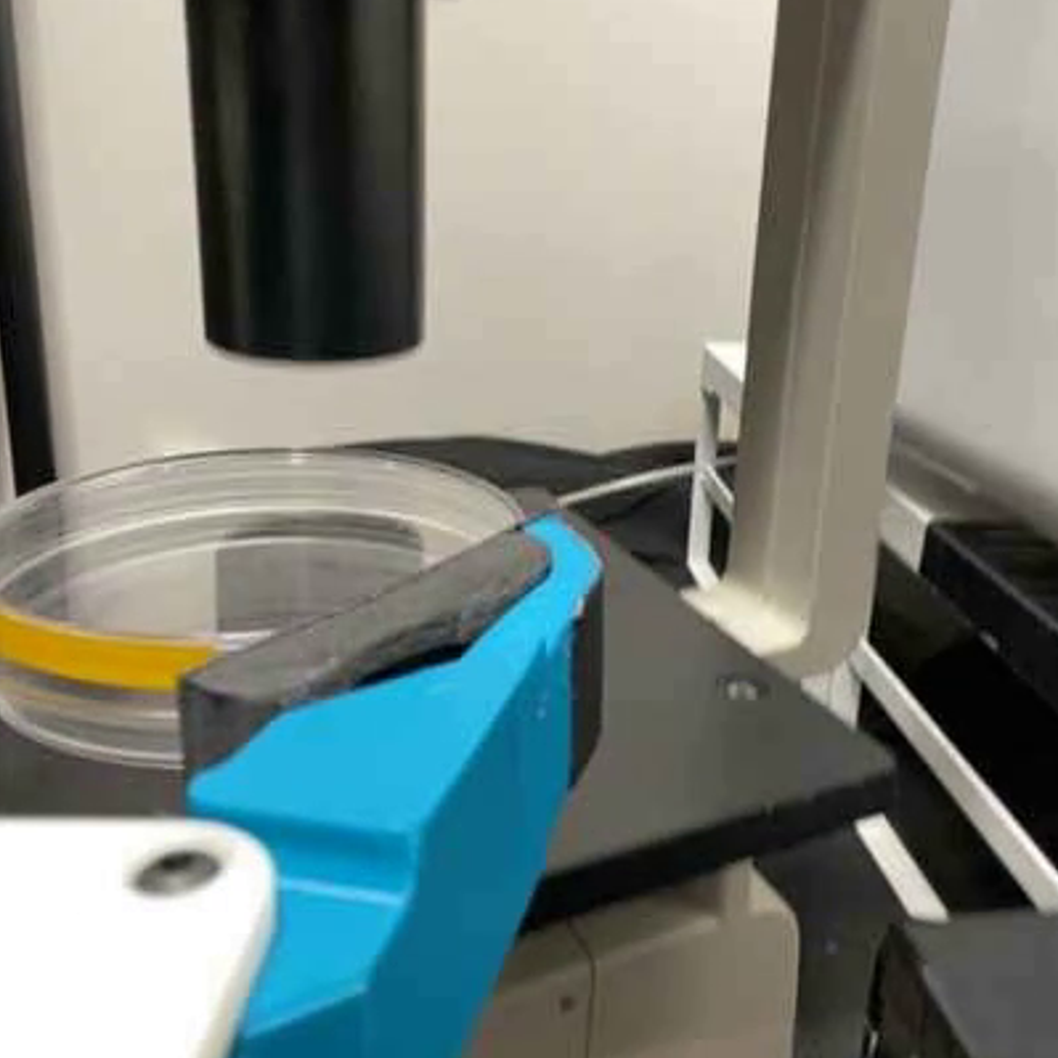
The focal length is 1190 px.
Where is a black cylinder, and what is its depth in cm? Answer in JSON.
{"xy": [303, 67], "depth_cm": 21.1}
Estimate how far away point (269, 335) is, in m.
0.228
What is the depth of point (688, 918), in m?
0.280
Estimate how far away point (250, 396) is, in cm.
98.9
